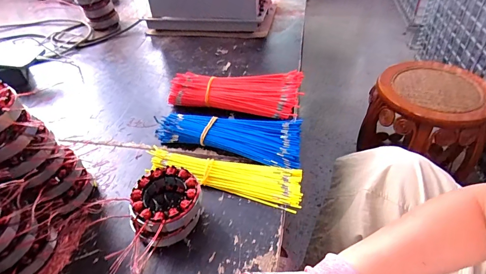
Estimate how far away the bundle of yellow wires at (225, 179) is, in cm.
48.7
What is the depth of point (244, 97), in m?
0.587
